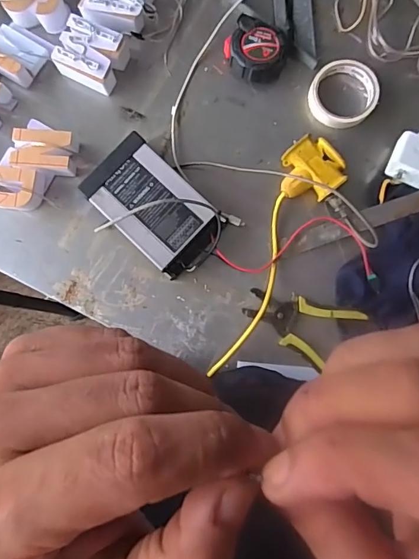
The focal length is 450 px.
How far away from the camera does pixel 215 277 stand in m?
0.630

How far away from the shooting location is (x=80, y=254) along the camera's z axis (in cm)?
62.9

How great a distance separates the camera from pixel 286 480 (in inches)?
4.93

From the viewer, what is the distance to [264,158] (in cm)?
63.4

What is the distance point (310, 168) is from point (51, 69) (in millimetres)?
405

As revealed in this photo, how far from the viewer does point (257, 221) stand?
628mm

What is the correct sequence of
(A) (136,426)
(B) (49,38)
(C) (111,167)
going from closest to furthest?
(A) (136,426) < (C) (111,167) < (B) (49,38)

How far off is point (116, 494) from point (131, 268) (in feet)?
1.726

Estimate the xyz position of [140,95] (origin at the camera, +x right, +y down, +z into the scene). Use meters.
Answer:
(-0.102, -0.272, 0.639)

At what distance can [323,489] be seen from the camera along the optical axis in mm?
121

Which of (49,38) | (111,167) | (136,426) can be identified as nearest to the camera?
(136,426)

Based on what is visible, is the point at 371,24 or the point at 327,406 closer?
the point at 327,406

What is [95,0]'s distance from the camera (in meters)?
0.596

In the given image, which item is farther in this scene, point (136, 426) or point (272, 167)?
point (272, 167)

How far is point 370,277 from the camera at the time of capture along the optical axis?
0.622m

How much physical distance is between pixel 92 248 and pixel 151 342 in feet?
0.508

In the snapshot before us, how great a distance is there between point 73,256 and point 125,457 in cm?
54.7

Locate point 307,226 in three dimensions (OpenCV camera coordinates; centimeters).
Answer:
(13.2, -7.3, 62.5)

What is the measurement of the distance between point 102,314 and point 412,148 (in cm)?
46.8

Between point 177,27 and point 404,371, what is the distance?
65.9 cm

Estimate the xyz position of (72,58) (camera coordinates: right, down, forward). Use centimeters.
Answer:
(-19.1, -30.7, 59.1)

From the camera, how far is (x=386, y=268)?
0.615 metres
